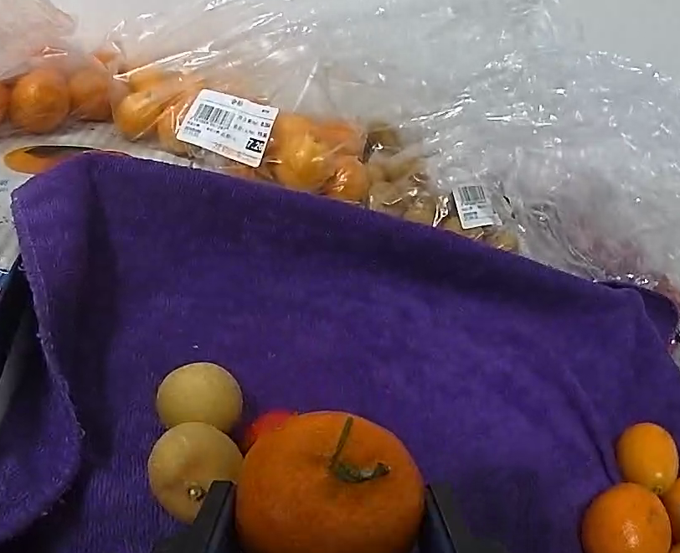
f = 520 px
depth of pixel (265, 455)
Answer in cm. The range from the camera to pixel (265, 455) is 10.2 centimeters.
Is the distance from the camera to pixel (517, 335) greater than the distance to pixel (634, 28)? no
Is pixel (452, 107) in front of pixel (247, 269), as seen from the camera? no
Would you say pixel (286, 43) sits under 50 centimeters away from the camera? yes
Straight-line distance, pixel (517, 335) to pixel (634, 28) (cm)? The straight-line distance between pixel (517, 335) and pixel (634, 28) is 32.9 centimeters.
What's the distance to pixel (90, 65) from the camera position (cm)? The camera is separated from pixel (90, 65) by 29.6 centimeters.
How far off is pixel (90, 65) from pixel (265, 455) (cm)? In the real scene, pixel (265, 455) and pixel (90, 65) are separated by 30.5 centimeters, point to point.
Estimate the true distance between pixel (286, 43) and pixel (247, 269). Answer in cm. Pixel (247, 269) lies at a distance from pixel (286, 43) of about 16.3 centimeters.
